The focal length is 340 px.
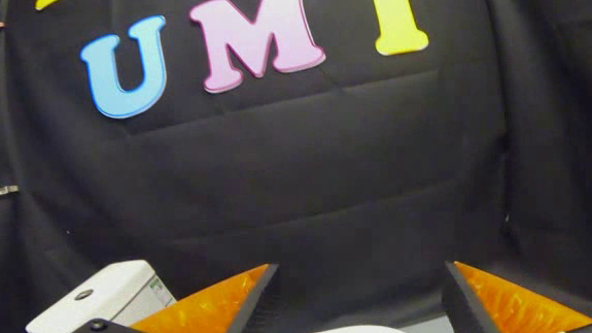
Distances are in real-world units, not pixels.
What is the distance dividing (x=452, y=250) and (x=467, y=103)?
0.555 m

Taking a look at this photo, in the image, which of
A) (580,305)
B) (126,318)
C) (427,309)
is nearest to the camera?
(126,318)

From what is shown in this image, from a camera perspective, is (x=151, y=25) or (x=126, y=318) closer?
(x=126, y=318)

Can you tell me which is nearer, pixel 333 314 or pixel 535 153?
pixel 535 153

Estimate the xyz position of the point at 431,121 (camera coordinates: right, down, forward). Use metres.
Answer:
(0.394, -0.149, 0.918)

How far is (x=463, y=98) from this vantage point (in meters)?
0.909

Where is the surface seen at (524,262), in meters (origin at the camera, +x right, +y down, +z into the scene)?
(0.790, 0.426, 0.968)

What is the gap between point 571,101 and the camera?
65.0 centimetres

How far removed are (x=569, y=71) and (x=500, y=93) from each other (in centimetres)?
28.4

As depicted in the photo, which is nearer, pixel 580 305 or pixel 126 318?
pixel 126 318

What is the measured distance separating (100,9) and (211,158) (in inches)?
29.28

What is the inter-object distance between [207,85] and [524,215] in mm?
1111

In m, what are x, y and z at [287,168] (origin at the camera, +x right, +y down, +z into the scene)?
(-0.024, 0.007, 0.946)

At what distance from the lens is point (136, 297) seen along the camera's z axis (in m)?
0.538

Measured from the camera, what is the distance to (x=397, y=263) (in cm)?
100.8

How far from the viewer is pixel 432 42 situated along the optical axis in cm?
87.9

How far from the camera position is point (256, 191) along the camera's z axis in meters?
0.965

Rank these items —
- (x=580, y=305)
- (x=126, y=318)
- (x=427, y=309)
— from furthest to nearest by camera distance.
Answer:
(x=427, y=309) → (x=580, y=305) → (x=126, y=318)

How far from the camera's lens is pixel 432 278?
3.370 feet

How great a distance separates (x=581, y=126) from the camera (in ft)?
2.077

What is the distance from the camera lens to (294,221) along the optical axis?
3.216 feet

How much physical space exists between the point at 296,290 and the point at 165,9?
109.7 cm

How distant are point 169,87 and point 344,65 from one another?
0.521 metres
